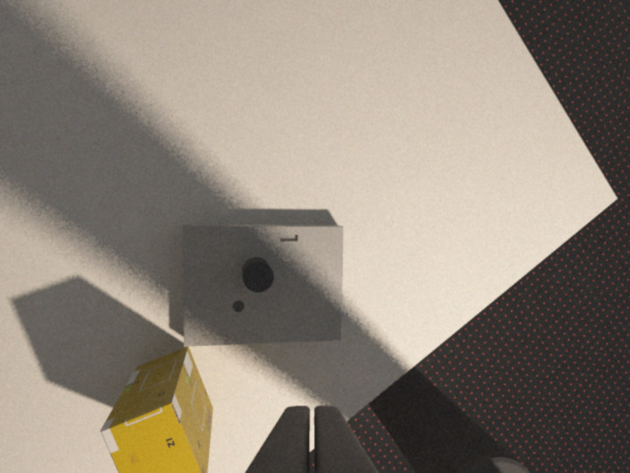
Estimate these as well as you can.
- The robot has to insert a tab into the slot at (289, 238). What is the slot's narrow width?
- 0.5 cm
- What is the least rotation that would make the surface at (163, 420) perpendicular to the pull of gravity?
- 0 deg
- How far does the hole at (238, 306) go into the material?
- 1.2 cm
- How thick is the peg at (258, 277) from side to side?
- 2.3 cm
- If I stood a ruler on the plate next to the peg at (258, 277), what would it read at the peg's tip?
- 3.1 cm
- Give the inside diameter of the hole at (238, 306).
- 1.0 cm
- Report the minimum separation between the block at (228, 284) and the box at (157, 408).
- 0.6 cm
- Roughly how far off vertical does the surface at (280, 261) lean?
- 90 deg
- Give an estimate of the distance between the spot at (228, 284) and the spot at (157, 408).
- 11.8 cm
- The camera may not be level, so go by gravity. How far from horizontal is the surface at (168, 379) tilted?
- 90 deg
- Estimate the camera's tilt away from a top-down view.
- 11 deg
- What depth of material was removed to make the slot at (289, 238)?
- 0.4 cm
